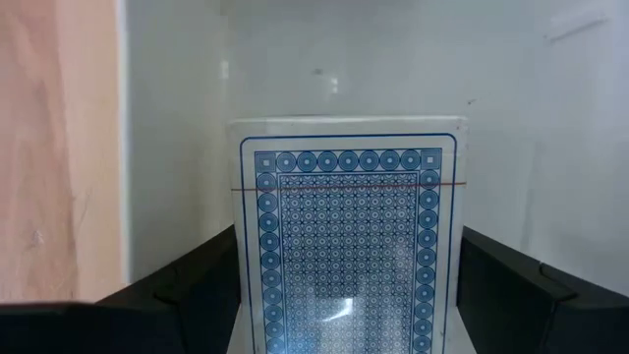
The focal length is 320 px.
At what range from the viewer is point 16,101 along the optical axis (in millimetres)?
117

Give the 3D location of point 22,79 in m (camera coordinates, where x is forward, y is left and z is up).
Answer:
(0.116, 0.108, 0.037)

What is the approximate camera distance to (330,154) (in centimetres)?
8.5

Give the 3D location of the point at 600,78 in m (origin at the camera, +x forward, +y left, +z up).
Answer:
(0.121, -0.109, 0.039)

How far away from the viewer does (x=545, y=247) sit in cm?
13.2

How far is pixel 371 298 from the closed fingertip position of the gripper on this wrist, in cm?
2.3

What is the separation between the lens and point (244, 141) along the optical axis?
8.4 centimetres

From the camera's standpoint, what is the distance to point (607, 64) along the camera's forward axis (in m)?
0.121

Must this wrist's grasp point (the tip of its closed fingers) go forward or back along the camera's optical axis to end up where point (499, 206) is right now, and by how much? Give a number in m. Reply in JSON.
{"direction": "forward", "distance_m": 0.018}

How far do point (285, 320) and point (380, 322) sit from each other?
28mm

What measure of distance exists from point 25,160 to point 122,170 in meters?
0.036

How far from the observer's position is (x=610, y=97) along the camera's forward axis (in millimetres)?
122

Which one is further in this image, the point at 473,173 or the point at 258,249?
the point at 473,173

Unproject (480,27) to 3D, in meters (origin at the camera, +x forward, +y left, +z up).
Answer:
(0.117, -0.060, 0.057)

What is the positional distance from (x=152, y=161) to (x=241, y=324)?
0.231ft

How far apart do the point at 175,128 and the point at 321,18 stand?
69 mm

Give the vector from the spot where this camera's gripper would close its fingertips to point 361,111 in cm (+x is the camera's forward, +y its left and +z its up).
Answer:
(1.2, -0.7, 4.5)

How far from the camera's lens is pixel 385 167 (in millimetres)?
86

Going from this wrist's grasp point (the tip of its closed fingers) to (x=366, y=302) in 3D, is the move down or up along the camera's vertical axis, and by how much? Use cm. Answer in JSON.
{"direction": "down", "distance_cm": 1.7}

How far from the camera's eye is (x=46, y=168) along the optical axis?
120mm

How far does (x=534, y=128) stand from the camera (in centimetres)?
12.2

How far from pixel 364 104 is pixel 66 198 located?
0.396ft

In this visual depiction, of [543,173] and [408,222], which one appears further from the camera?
[543,173]

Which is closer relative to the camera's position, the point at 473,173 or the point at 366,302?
the point at 366,302

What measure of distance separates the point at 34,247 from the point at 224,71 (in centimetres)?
10.2
